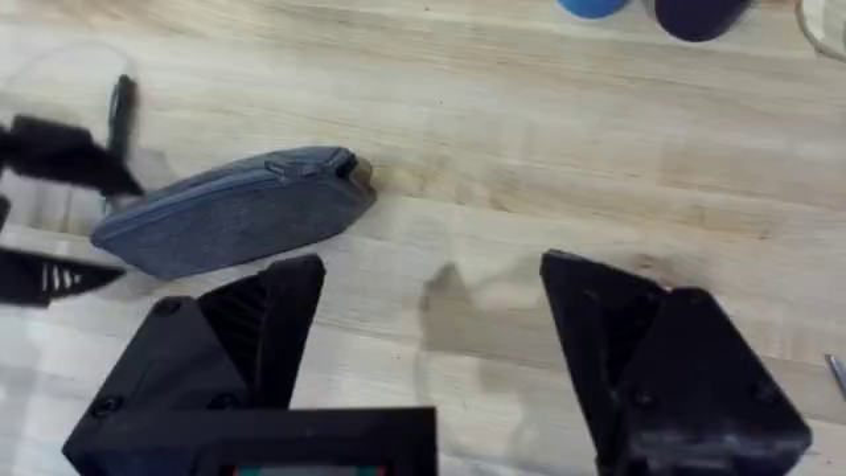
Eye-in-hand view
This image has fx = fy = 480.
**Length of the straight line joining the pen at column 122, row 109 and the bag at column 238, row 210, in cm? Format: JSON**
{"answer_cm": 21.5}

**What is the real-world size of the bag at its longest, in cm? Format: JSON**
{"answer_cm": 24.0}

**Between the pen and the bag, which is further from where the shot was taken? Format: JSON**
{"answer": "pen"}

